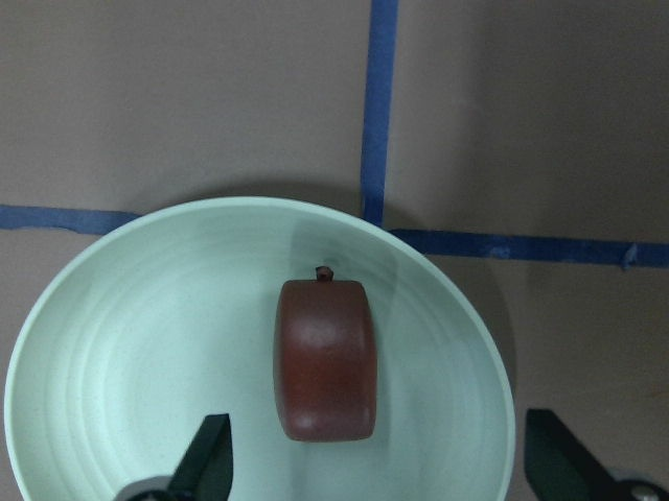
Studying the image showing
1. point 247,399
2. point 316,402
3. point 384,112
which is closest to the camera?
point 316,402

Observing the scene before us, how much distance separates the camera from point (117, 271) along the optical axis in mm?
184

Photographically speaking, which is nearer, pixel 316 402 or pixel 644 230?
pixel 316 402

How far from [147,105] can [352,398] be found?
0.439 ft

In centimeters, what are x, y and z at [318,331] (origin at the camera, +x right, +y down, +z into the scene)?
(-0.6, 2.7, 16.4)

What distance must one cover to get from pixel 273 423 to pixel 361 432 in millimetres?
55

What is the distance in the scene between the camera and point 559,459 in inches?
4.84

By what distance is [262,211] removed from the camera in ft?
0.561

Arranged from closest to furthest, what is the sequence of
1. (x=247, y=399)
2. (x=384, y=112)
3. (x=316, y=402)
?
(x=316, y=402) < (x=384, y=112) < (x=247, y=399)

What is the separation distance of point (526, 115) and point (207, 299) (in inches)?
5.70

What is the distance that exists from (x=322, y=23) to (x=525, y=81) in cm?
7.9

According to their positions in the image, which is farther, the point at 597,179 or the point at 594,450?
the point at 594,450

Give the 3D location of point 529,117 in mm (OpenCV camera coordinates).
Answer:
(73, -52, 185)

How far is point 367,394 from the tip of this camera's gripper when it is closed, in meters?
0.011

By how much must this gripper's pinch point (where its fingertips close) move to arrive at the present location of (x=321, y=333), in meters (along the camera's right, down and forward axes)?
(-0.018, -0.030, 0.004)

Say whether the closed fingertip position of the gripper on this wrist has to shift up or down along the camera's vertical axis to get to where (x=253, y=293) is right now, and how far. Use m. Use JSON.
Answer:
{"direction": "up", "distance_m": 0.041}

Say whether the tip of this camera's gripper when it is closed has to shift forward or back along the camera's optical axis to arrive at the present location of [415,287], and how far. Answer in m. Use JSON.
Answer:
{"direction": "forward", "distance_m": 0.023}

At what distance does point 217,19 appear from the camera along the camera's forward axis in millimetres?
179

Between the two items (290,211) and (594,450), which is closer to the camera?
(290,211)

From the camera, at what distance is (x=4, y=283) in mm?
205

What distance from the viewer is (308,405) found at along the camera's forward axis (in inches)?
6.52

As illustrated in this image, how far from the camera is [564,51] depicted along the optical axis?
0.180 metres

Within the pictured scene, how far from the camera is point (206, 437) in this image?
0.425 ft

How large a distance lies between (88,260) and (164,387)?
0.220 ft

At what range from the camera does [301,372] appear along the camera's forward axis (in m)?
0.164

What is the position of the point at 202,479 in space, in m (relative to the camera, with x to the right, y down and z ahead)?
(-0.032, 0.054, 0.114)

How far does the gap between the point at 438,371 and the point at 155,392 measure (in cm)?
12.0
